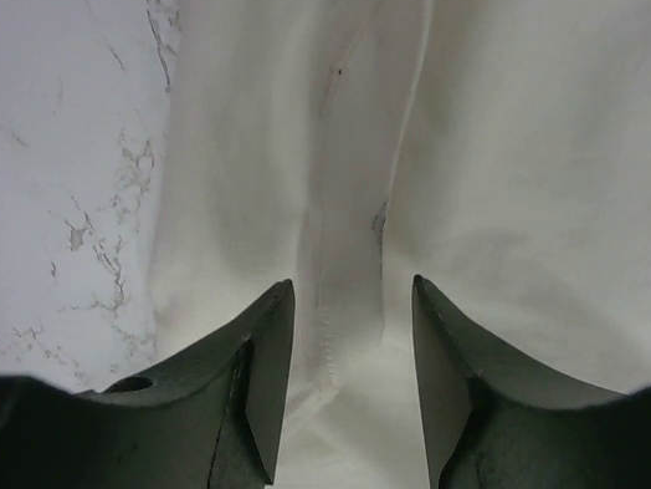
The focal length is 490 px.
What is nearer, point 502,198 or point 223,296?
point 502,198

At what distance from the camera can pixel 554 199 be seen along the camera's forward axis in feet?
0.48

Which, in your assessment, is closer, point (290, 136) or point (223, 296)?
point (290, 136)

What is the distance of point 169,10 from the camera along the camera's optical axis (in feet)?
0.44

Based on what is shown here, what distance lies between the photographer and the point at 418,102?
0.447ft

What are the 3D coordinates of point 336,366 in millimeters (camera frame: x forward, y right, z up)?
(194, 4, -48)

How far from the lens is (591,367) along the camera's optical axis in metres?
0.18

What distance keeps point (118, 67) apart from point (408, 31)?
0.09m

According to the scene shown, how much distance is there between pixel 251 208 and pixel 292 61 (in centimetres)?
5.0

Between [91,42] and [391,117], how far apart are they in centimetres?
9.0

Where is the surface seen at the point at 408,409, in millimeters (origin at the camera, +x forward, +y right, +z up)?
(208, 36, -71)

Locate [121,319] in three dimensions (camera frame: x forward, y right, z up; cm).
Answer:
(20.6, -8.4, -3.1)

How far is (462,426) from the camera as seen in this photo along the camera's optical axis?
0.246 feet

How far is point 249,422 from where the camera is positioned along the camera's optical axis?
0.09 metres

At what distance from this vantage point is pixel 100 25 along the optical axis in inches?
5.53

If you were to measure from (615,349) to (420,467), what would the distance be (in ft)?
0.33

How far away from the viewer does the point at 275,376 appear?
115 mm

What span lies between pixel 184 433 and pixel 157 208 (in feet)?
0.41

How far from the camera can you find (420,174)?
0.15 m

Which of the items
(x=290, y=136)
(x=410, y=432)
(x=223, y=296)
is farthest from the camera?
(x=410, y=432)

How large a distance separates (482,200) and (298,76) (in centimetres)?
6.8

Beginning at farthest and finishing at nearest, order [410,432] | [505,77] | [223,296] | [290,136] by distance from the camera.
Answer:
[410,432] > [223,296] > [290,136] > [505,77]

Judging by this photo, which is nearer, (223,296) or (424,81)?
(424,81)
